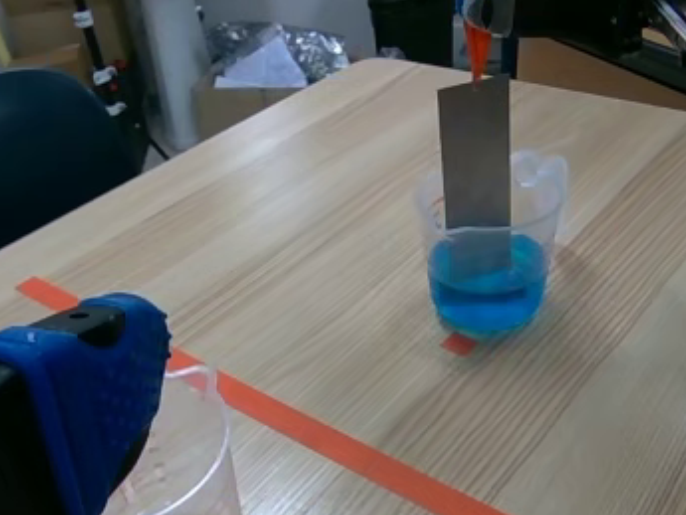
Input: what is distance of the point at (251,106) to the camera
Output: 242.6 cm
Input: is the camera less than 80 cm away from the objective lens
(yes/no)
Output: Objective lens not found
Input: Please tell me the depth of the plate as seen from the camera.
Output: 44.9 cm
